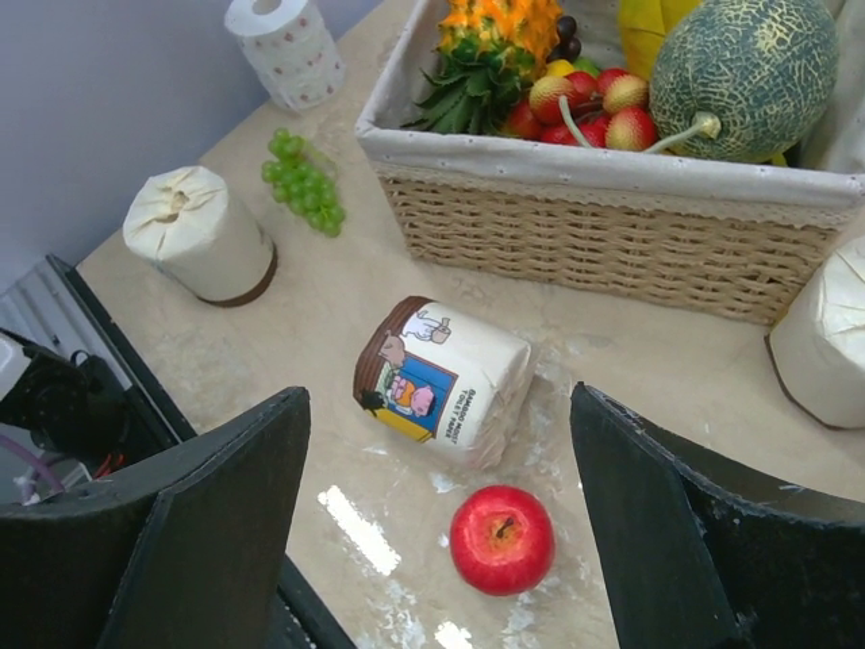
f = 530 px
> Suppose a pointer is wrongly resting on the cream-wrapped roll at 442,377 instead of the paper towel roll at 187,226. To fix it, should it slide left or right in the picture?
Left
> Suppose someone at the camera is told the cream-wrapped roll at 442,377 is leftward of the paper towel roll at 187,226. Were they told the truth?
No
